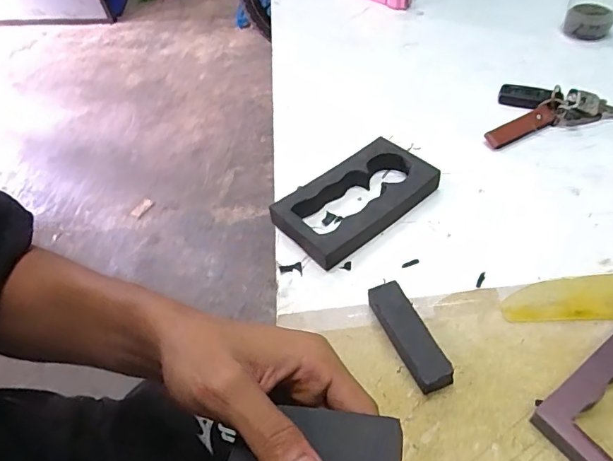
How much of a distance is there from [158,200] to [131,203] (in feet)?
0.324

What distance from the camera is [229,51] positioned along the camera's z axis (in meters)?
2.302

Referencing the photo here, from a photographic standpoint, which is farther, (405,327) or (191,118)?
(191,118)

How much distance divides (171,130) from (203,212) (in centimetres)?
53.5

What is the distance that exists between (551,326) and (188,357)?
0.851 ft

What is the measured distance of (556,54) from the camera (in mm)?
561

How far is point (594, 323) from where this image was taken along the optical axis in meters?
0.317

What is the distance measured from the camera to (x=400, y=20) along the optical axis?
0.684 m

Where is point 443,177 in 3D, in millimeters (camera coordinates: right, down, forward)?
(138, -52, 442)

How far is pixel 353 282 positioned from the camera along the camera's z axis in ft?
1.236

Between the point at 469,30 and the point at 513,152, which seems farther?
the point at 469,30

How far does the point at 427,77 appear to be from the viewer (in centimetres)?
61.0

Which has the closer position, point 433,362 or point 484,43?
point 433,362

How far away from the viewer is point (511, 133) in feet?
1.509

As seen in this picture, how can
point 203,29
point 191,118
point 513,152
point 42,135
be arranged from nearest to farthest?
point 513,152 < point 191,118 < point 42,135 < point 203,29

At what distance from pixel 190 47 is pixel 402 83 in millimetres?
2243

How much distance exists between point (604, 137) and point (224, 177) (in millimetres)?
1292

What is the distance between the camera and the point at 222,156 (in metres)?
1.679

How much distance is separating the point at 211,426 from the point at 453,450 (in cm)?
23.4

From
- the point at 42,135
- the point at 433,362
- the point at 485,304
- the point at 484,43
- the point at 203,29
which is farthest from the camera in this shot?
the point at 203,29

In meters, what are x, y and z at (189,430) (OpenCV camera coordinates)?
(-0.108, 0.185, 0.417)

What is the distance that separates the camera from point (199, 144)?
1775 millimetres

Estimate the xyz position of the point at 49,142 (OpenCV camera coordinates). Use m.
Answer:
(-1.079, -0.368, 1.971)
